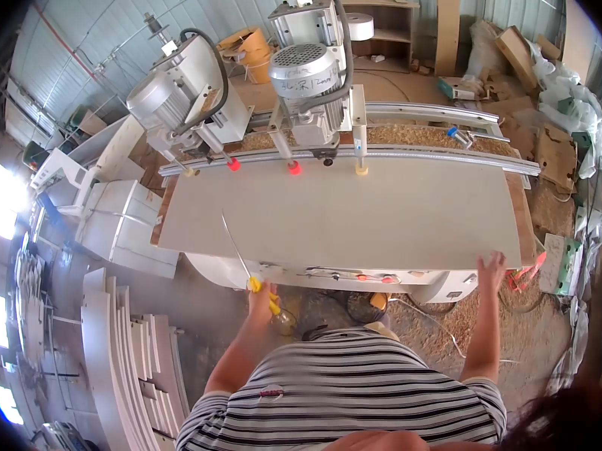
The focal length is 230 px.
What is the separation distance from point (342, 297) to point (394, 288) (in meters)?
0.36

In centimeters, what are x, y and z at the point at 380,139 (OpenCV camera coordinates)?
(28.0, -30.4, 74.1)

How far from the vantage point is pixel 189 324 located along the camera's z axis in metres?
1.50

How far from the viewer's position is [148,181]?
81.57 inches

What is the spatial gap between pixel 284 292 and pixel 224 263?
1.967ft

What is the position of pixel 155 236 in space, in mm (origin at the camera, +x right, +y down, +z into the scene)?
(-626, 49, 853)

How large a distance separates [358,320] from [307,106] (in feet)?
3.87

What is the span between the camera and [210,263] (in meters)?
0.89

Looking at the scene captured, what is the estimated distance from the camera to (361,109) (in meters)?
0.53

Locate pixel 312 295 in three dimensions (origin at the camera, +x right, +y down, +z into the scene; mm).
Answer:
(69, 427, 1365)

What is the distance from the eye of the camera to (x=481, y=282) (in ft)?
1.46

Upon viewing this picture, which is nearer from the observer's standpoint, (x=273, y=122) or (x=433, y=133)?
(x=273, y=122)

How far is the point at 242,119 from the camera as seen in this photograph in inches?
33.99

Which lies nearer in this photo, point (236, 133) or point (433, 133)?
point (433, 133)

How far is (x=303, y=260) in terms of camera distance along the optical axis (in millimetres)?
857

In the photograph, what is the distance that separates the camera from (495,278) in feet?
1.37

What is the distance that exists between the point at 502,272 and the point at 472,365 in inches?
10.61

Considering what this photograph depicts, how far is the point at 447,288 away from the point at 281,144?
75.2 centimetres

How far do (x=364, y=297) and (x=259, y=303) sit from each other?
0.89 metres

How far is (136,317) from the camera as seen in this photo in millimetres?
1127

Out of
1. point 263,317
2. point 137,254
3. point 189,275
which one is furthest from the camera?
point 189,275

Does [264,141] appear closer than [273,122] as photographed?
No

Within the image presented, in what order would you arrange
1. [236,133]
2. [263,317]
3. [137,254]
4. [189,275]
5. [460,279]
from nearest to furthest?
[263,317] → [460,279] → [236,133] → [137,254] → [189,275]
